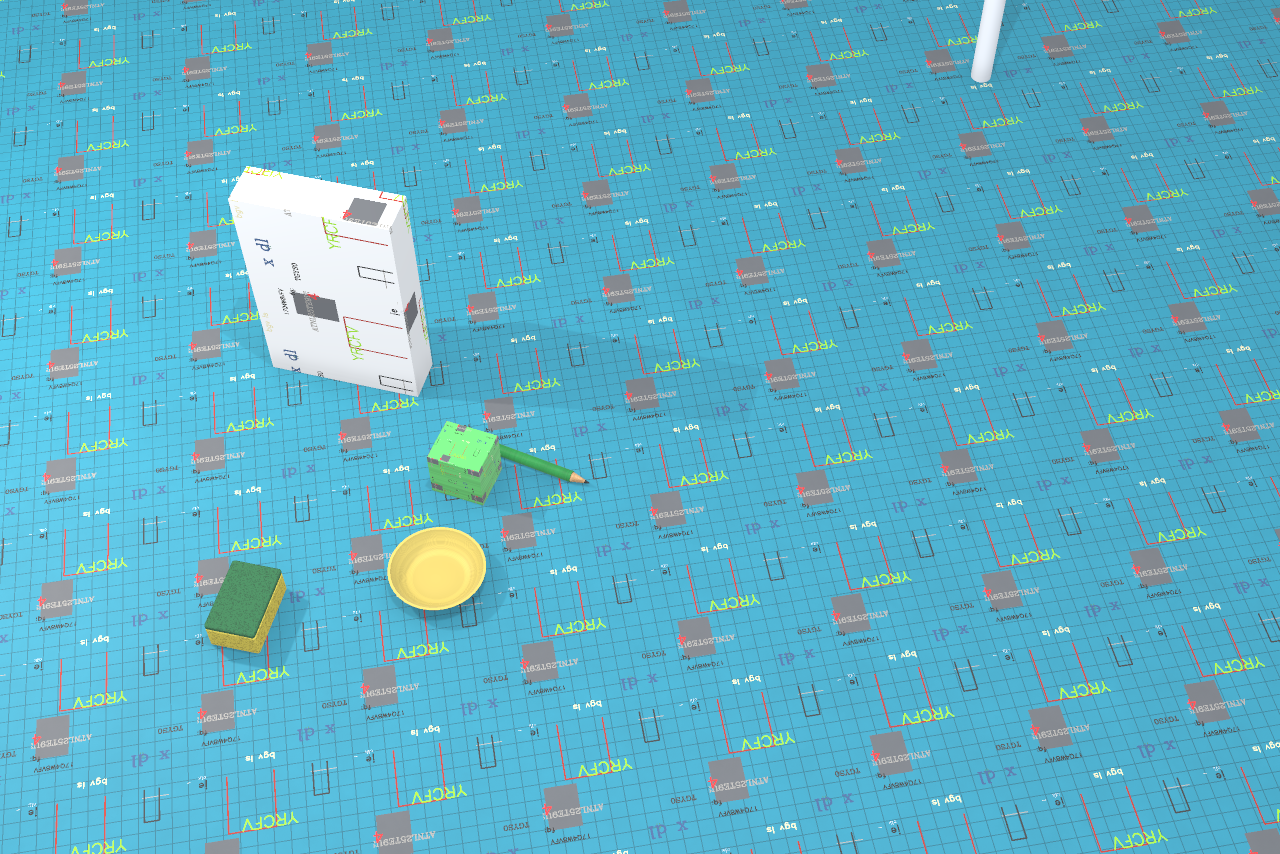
distance camera to the box located at [464, 462]: 201 cm
depth to the surface at [1039, 187]: 236 cm
nearer the camera, the surface at [447, 478] or the surface at [707, 166]: the surface at [447, 478]
the sponge located at [245, 606] z distance from camera: 192 cm
distance camera to the marker located at [540, 464]: 207 cm
